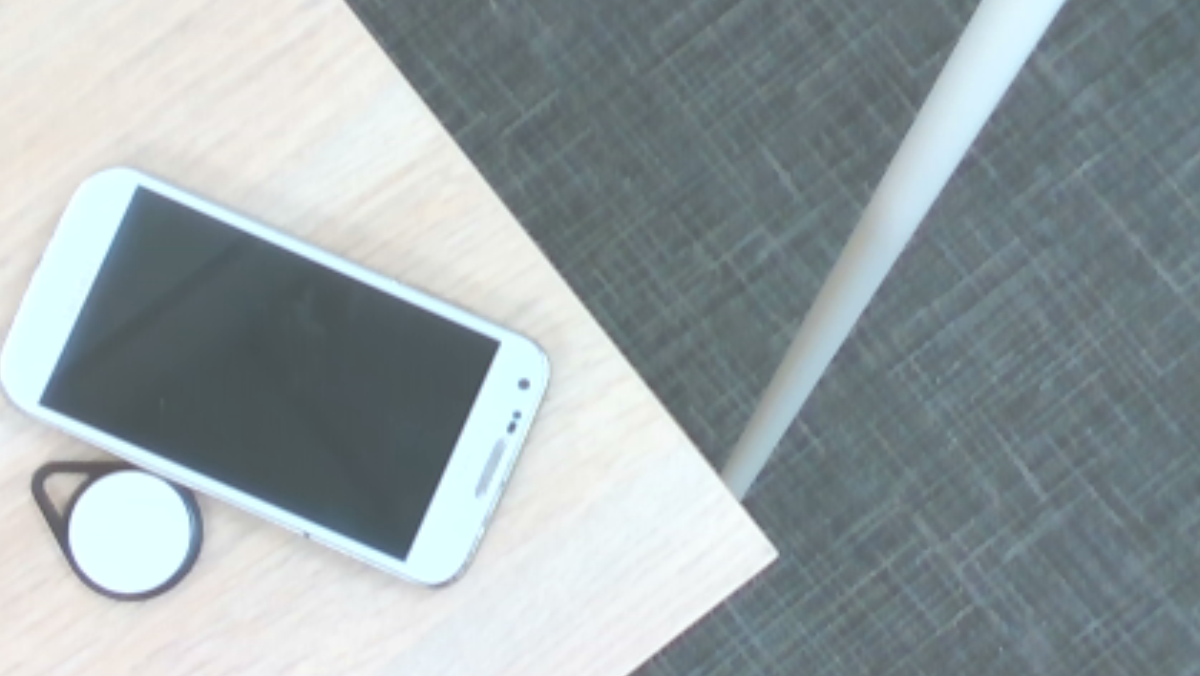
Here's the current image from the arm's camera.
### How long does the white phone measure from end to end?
Along its longest axis, the white phone measures 12.6 centimeters.

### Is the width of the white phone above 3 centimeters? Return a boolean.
true

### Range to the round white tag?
The camera is separated from the round white tag by 42.2 centimeters.

